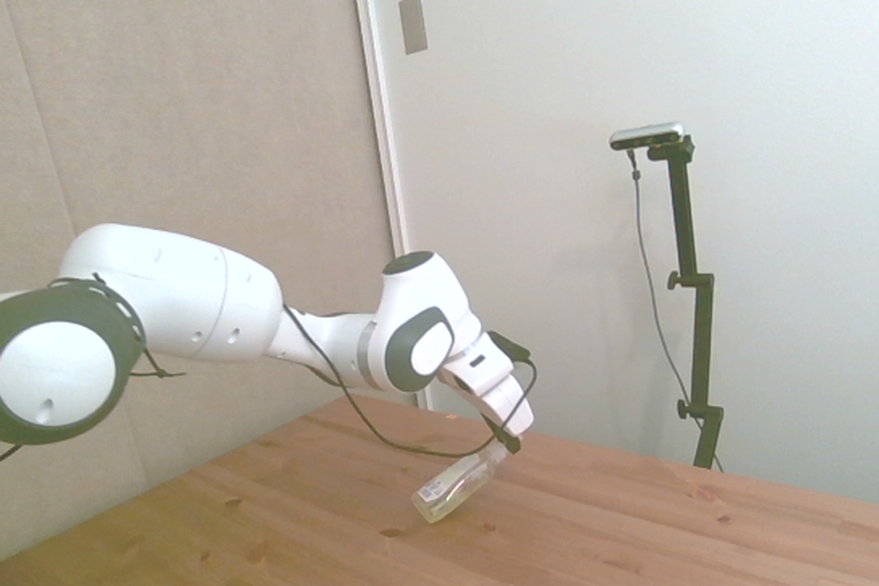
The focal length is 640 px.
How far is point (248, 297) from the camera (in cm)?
56.8
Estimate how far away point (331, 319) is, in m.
0.81
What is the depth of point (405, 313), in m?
0.75
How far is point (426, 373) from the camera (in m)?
0.74
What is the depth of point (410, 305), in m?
0.75
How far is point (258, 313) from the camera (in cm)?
57.6
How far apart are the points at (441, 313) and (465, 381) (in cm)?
9.9
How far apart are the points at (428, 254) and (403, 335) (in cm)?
11.6
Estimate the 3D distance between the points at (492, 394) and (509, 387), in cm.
2.2
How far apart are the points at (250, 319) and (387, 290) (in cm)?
22.9
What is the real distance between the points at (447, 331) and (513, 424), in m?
0.15
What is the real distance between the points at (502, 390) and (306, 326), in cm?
25.5
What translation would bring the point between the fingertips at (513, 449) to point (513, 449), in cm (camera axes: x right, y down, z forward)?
-0.1, -0.3, -1.3
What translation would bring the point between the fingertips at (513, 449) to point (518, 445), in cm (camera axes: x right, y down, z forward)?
0.6, -0.7, -1.0
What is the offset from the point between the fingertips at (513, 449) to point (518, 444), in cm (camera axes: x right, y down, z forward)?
0.6, -0.9, -1.1
